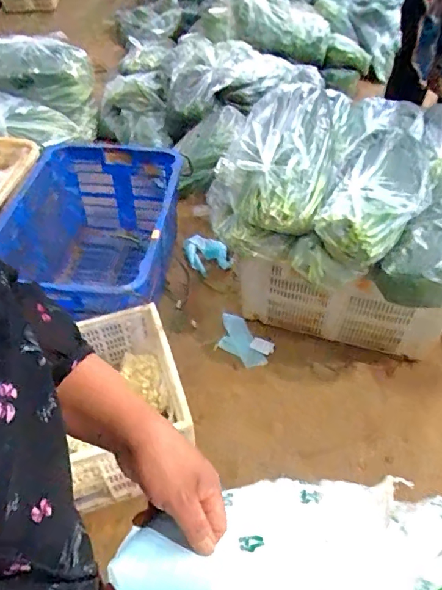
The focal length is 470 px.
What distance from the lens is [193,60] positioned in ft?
6.944

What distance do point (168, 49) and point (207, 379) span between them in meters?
1.831

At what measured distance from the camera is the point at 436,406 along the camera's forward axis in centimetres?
138.8

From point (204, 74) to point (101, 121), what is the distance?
55.1 cm

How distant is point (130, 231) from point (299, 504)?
4.533 ft

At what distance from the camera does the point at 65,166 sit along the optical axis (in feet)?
5.541

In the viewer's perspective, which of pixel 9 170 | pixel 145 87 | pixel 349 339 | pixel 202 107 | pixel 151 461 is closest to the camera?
pixel 151 461

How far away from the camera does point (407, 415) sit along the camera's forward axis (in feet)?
4.414

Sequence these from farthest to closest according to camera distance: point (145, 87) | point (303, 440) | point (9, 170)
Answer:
point (145, 87) → point (9, 170) → point (303, 440)

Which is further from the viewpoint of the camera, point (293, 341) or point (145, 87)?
point (145, 87)

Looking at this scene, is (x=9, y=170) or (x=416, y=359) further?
(x=9, y=170)

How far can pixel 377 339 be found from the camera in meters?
1.450

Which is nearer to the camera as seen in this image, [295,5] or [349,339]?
[349,339]

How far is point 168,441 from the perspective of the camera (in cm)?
36.3

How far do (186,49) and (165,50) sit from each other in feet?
1.025

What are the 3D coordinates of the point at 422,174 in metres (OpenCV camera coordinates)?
(0.554, -0.329, 1.282)

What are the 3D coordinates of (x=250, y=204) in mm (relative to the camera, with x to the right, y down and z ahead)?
(73, -223, 1147)

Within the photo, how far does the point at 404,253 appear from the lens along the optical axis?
3.511ft

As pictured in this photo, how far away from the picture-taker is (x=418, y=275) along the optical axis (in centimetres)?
104.0

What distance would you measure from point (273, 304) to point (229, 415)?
37.4 centimetres

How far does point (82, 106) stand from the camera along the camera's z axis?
7.361 ft

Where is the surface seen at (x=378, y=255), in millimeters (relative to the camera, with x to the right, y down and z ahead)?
(358, -90, 1064)

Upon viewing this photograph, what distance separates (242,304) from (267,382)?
306 millimetres
